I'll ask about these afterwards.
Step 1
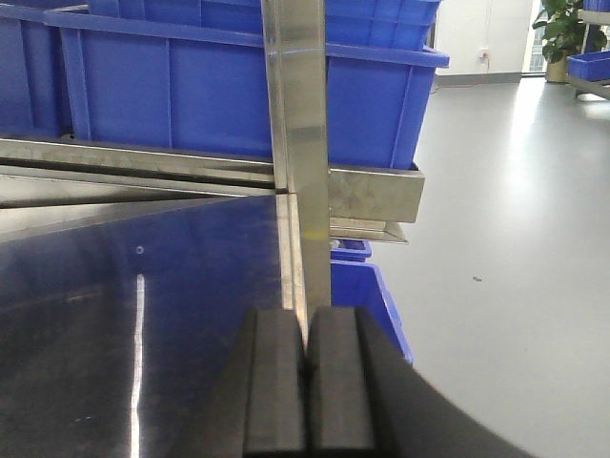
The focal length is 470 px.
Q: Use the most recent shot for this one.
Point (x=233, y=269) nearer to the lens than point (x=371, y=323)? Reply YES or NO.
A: NO
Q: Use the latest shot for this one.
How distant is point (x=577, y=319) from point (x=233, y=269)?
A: 1.821 m
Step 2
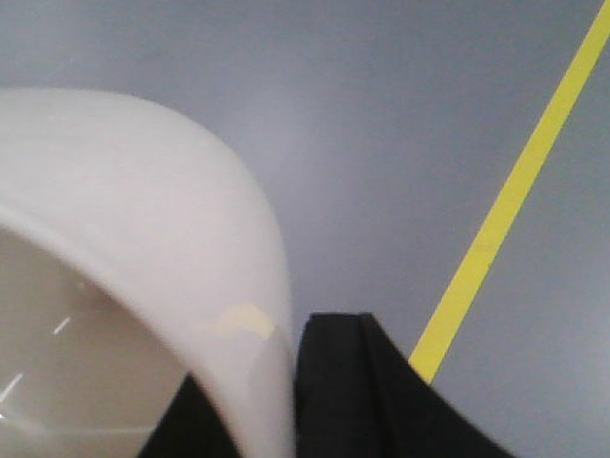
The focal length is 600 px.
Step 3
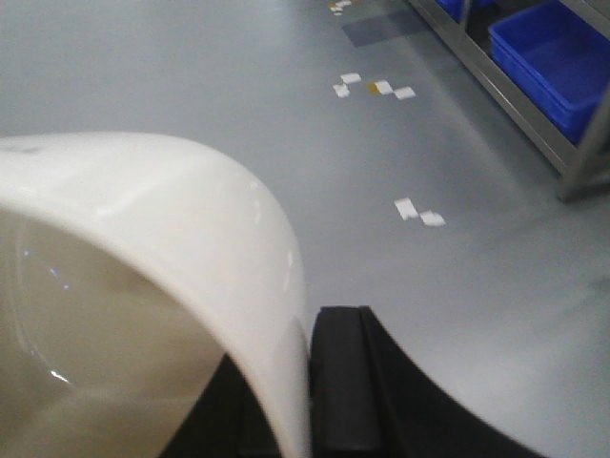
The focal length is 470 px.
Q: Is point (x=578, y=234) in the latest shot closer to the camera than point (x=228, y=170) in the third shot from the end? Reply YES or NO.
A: NO
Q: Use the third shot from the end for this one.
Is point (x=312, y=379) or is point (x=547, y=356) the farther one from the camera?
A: point (x=547, y=356)
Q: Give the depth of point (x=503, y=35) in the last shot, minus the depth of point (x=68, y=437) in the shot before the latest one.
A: 1.350 m
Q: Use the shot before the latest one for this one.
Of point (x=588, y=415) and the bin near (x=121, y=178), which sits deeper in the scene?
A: point (x=588, y=415)
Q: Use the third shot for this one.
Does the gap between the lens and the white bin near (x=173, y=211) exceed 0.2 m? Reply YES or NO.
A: NO
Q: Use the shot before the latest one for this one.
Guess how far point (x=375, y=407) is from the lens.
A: 0.089 m
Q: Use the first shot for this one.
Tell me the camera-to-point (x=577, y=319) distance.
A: 1.793 m
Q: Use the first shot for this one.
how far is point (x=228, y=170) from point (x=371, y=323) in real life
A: 0.475 m
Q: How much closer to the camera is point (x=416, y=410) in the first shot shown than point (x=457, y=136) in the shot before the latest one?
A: 1.348 m
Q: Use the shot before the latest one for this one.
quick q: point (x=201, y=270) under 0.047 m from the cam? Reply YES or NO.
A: NO
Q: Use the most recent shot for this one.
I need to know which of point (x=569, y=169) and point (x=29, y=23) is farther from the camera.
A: point (x=29, y=23)
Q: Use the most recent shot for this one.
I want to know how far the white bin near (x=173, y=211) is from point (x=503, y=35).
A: 1.674 m
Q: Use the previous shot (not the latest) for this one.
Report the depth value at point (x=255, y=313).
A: 0.112 m
